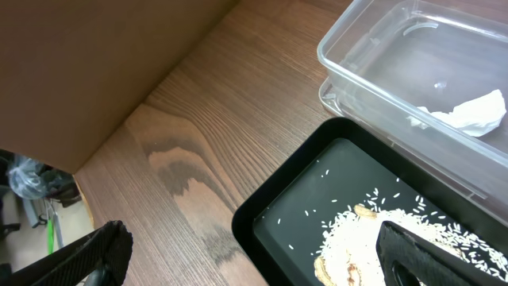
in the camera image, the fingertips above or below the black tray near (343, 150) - below
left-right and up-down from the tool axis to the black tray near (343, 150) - 11 centimeters right and 8 centimeters down
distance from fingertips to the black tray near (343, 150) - 25 centimeters
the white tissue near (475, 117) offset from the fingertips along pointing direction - 16 centimeters
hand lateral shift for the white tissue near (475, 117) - 22 centimeters right
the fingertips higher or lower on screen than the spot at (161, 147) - lower
